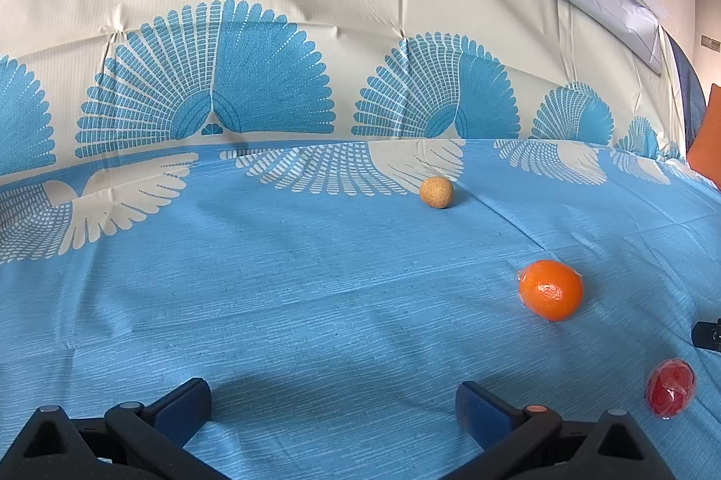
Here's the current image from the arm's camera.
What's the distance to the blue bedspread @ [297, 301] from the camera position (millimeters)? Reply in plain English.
It's 196 mm away.
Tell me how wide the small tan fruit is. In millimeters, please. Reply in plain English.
About 29 mm across.
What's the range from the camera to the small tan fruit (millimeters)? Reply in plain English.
Maybe 282 mm.
